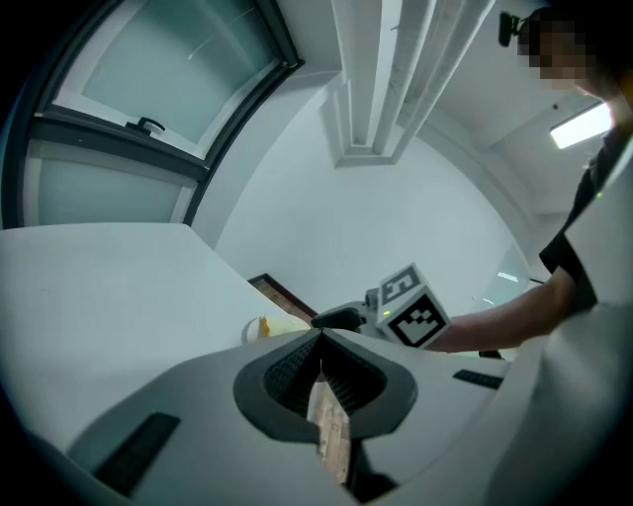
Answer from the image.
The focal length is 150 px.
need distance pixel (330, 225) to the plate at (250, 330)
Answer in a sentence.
The distance from pixel (330, 225) to the plate at (250, 330) is 1.42 metres.

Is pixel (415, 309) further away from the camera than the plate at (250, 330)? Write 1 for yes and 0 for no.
0

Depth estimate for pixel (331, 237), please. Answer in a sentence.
The z-distance from the camera to pixel (331, 237) is 1.60 metres.

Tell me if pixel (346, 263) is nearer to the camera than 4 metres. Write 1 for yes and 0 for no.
1

